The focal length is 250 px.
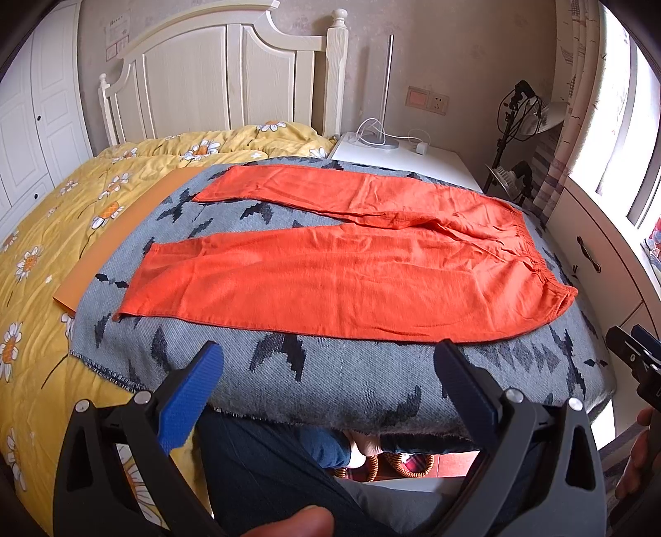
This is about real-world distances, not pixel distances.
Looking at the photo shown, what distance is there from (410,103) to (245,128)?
2.301 ft

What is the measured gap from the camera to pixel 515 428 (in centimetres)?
4.8

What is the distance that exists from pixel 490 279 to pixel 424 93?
0.882 meters

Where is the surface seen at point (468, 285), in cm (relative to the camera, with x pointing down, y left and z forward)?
(2.0, -21.2, 35.0)

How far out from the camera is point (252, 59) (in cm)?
76.0

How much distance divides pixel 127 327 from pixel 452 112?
1.234 metres

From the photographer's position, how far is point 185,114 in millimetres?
965

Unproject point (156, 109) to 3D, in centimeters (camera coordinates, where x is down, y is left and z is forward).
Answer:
(-89.2, 94.4, 93.9)

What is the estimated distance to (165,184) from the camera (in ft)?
2.014

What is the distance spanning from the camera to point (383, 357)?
27.7 cm

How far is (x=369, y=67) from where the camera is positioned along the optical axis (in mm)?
780

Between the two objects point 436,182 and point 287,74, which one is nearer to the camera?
point 436,182

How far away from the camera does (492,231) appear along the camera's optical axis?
441 mm

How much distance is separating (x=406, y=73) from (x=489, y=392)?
1.125 m

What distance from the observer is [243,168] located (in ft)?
2.008

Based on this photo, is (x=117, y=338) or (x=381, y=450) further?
(x=381, y=450)

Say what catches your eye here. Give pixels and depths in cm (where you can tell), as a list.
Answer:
- yellow flowered duvet (50,231)
- white nightstand (413,159): 81.5 cm
- grey patterned blanket (331,372): 26.3 cm

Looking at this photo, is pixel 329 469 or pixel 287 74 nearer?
pixel 329 469
